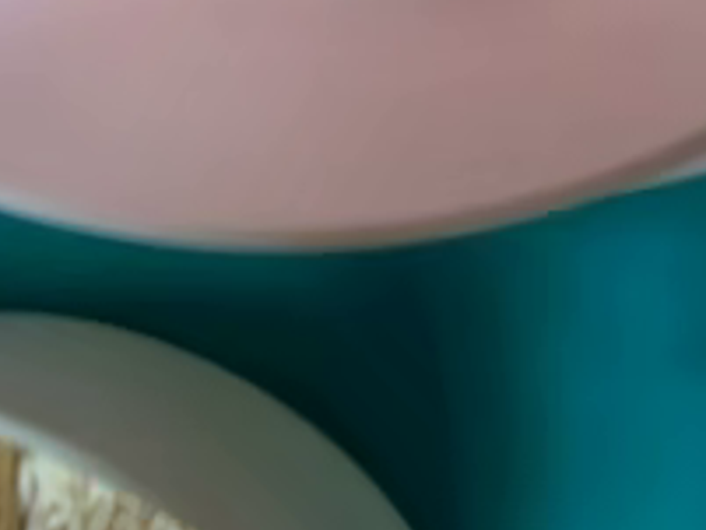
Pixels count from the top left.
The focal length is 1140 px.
distance camera the spot at pixel column 669, row 444
In centimeters, please. A rough figure will do. Return JSON.
Answer: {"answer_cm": 13}
Give the depth of the spot at pixel column 683, row 482 relative to the camera. In centimeters, please. A rough figure will do. Return JSON.
Answer: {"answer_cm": 13}
The spot at pixel column 669, row 444 is how far from the spot at pixel column 194, row 426 (centimeters)? A rough figure will do. Return JSON.
Answer: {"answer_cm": 5}
Check whether the distance from the camera to the spot at pixel column 472, row 366 exceeds 30 cm. Return JSON.
Answer: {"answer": false}
Depth to the spot at pixel column 19, row 458, please. In centimeters, please. A rough figure will do. Return JSON.
Answer: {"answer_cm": 13}
Please give distance of the spot at pixel column 472, row 366 from the spot at pixel column 683, row 482. In centimeters, please. A rough figure will do. Return JSON.
Answer: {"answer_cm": 3}
What depth does the camera see the spot at pixel column 447, row 314 at (centimeters)? A rough figure will do. Return JSON.
Answer: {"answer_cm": 13}
Let me know whether the spot at pixel column 367, row 524 is farther from the camera than 4.7 cm. Return JSON.
Answer: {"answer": true}
